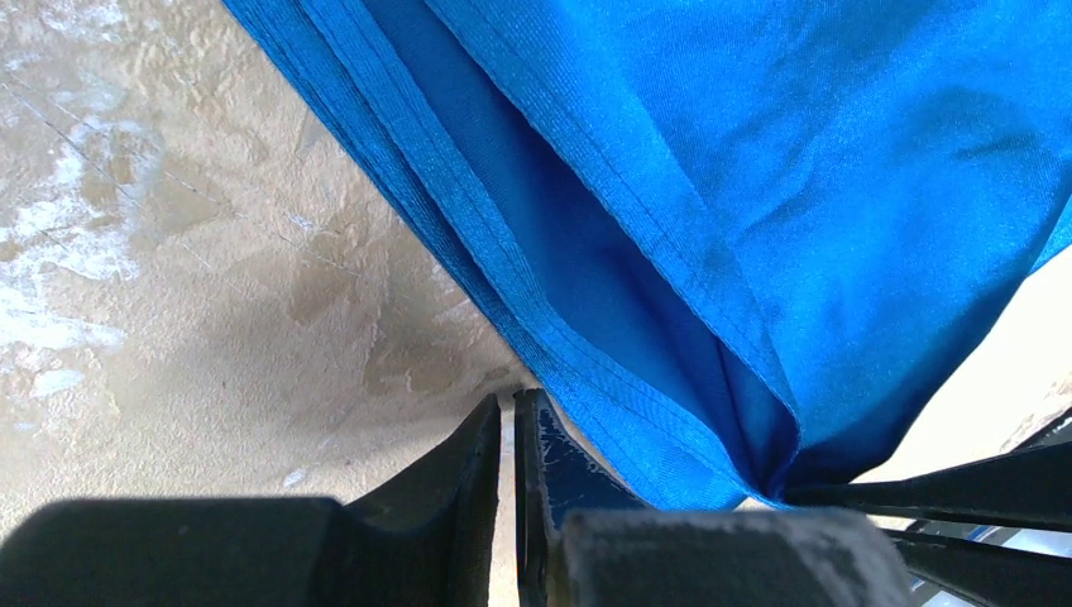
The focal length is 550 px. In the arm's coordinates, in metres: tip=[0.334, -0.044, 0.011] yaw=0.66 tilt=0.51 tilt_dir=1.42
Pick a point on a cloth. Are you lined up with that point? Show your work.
Cloth: pixel (731, 190)
Spot straight below the gripper: (515, 400)
Error right in the image ≈ 0.060 m
Error up in the image ≈ 0.052 m
Image right, in the arm's axes = (cos(yaw), sin(yaw)) = (cos(0.66), sin(0.66)) = (0.790, 0.613)
Image up, in the arm's axes = (-sin(yaw), cos(yaw)) = (-0.613, 0.790)
Move = error right × image right + error up × image up = 0.060 × (0.790, 0.613) + 0.052 × (-0.613, 0.790) = (0.016, 0.078) m
Target = tip + move = (0.334, -0.044) + (0.016, 0.078) = (0.350, 0.034) m
Length of the move = √(0.016² + 0.078²) = 0.080 m
Lined up (within 0.02 m)? 0.080 ≥ 0.02, so no
